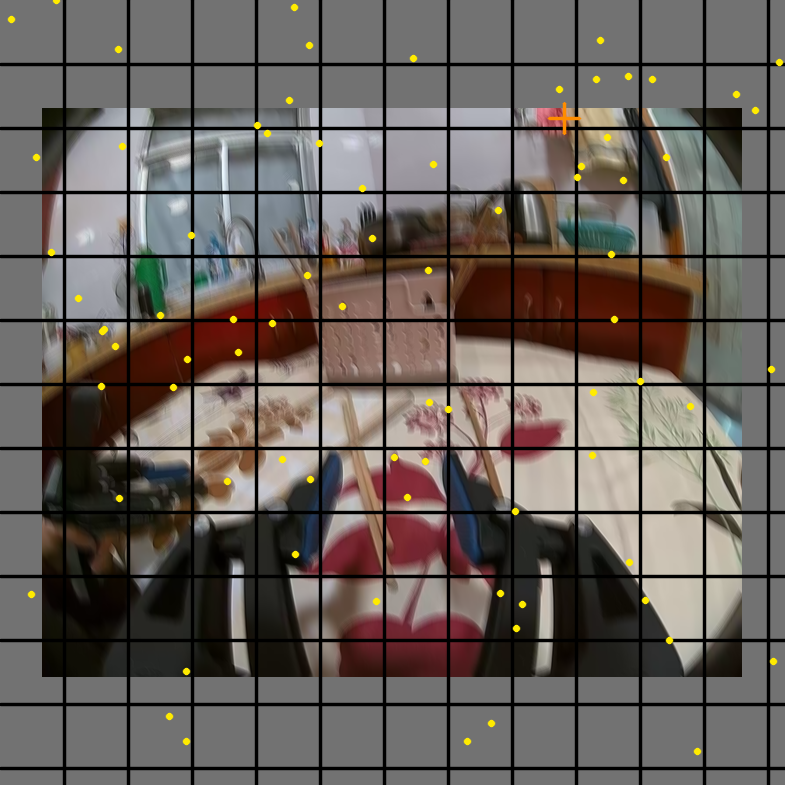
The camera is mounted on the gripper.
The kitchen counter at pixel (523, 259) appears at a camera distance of 0.538 m.
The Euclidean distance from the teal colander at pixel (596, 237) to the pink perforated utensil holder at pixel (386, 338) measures 0.788 m.
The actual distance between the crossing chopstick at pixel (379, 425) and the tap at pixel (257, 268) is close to 1.233 m.
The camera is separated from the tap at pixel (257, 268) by 1.117 m.
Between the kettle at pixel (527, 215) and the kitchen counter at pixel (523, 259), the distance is 0.232 m.
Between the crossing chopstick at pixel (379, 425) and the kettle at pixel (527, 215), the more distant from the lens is the kettle.
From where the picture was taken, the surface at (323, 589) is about 0.130 m away.
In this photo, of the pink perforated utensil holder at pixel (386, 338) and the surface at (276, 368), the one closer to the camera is the pink perforated utensil holder at pixel (386, 338).
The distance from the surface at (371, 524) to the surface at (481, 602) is 0.093 m.
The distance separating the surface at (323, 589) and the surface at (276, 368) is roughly 0.469 m.
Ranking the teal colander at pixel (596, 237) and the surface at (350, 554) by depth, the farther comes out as the teal colander at pixel (596, 237).
